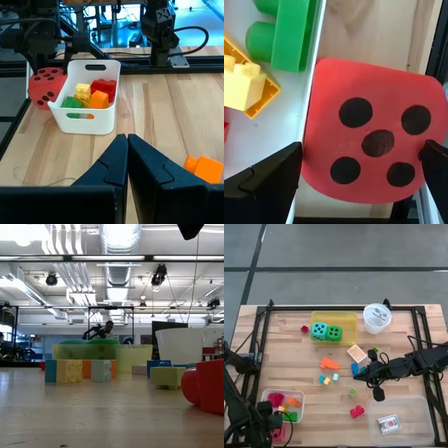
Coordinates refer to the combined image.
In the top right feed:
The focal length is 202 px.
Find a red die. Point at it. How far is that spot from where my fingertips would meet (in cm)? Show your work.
Where the fingertips would meet: pixel (361, 148), depth: about 11.0 cm
Red die: pixel (375, 146), depth: about 10.7 cm
Ahead = object depth - fingertip depth = 10.7 - 11.0 = -0.3 cm
Right of the fingertips: about 0.7 cm
Down from the fingertips: about -0.2 cm
Total distance = sqrt(ahead^2 + right^2 + down^2) = sqrt((-0.3)^2 + 0.7^2 + (-0.2)^2) = 0.8 cm
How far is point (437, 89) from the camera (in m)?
0.104
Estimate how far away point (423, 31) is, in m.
0.174
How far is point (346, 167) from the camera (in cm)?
10.8
